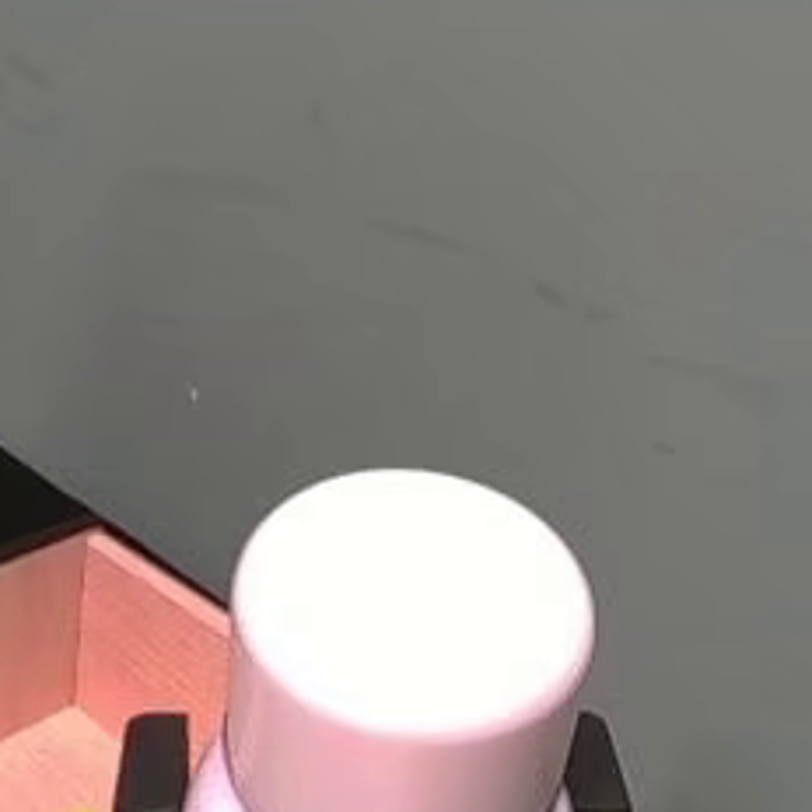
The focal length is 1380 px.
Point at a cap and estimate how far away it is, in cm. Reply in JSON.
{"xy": [407, 607], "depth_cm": 12.5}
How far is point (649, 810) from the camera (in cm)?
45.8
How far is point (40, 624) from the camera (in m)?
0.352
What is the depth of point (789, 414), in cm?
39.5
